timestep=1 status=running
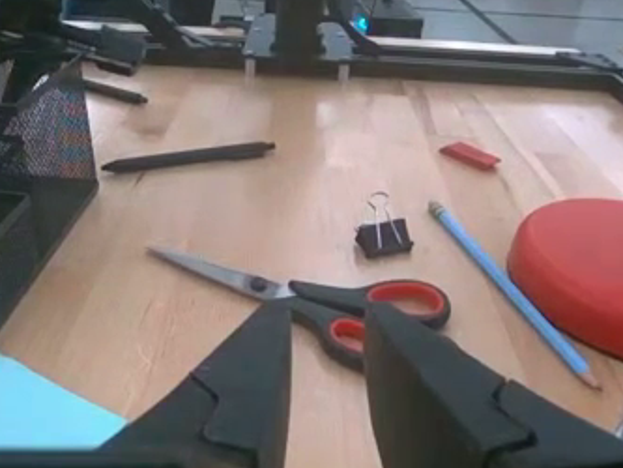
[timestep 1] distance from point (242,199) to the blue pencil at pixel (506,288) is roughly 19 cm
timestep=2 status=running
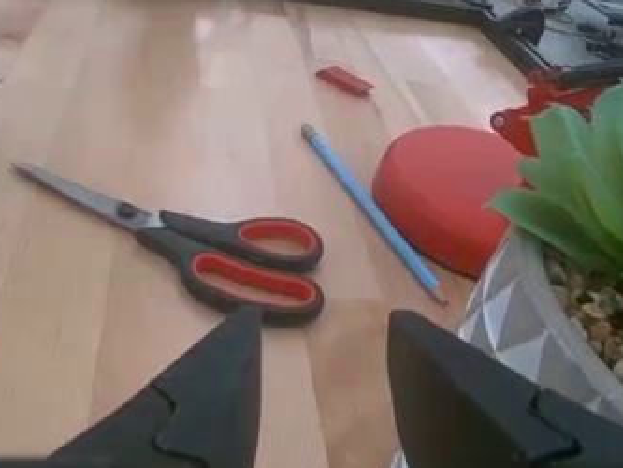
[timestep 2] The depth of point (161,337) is 26 cm.
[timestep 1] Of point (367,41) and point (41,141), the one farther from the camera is point (367,41).
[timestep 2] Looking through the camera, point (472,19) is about 74 cm away.
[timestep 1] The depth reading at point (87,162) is 41 cm.
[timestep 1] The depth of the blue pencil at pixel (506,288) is 36 cm.
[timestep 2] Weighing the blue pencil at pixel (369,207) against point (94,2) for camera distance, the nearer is the blue pencil at pixel (369,207).
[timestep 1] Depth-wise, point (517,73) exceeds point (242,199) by 28 cm.
